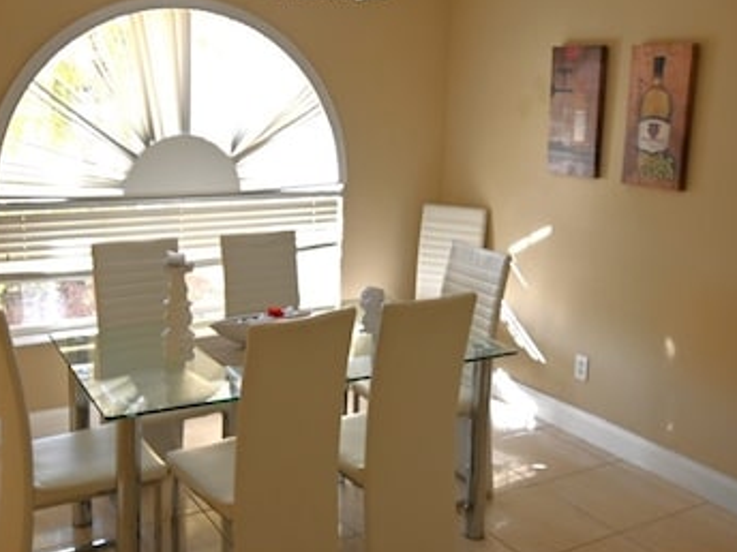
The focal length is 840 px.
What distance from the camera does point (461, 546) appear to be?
10.6ft

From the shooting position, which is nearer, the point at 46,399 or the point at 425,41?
the point at 46,399

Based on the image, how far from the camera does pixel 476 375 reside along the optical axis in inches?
127

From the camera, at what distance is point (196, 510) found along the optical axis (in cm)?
338

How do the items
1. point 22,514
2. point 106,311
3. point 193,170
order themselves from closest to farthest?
point 22,514, point 106,311, point 193,170

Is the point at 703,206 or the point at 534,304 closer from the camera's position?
the point at 703,206

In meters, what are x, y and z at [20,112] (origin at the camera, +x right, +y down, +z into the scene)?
(-1.57, -0.74, 3.67)

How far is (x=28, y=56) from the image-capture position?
3584 mm

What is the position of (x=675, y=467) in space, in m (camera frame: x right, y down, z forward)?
(1.35, 0.84, 3.83)

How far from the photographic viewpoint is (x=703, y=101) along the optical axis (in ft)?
11.6

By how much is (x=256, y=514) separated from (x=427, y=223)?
268 centimetres

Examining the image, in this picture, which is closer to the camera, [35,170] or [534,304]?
[35,170]

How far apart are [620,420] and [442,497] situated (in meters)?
1.51

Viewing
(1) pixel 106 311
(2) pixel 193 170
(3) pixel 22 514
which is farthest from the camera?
(2) pixel 193 170

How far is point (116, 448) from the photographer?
2.60m

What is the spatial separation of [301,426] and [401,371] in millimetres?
373

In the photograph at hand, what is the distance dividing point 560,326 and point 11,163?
2753 millimetres

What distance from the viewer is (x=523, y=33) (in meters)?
4.33

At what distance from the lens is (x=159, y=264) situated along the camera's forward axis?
3504mm

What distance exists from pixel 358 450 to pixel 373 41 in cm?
250

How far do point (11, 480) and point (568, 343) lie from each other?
8.92ft

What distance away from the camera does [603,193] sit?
4.00 metres

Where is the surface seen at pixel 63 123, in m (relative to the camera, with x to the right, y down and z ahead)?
(-1.42, -0.71, 3.79)
